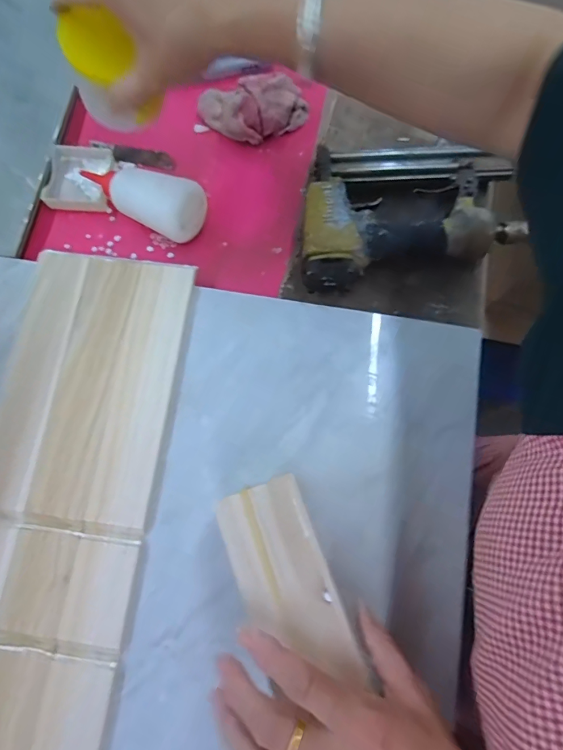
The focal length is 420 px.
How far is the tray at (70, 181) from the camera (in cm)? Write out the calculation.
Edge pixels: (40, 197), (105, 197)
True size ~ 7.9 cm
Size in pixels = 105 - 40 = 65 px
Distance from the camera = focal length * true size / size in pixels = 420 * 7.9 / 65 = 51.0 cm
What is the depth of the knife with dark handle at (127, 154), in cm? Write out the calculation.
Edge pixels: (90, 146), (173, 160)
True size ~ 10.3 cm
Size in pixels = sqrt((173 - 90)**2 + (160 - 146)**2) = 84 px
Distance from the camera = focal length * true size / size in pixels = 420 * 10.3 / 84 = 51.5 cm
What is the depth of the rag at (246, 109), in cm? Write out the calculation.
Edge pixels: (204, 125), (300, 89)
True size ~ 12.1 cm
Size in pixels = sqrt((300 - 204)**2 + (125 - 89)**2) = 103 px
Distance from the camera = focal length * true size / size in pixels = 420 * 12.1 / 103 = 49.3 cm
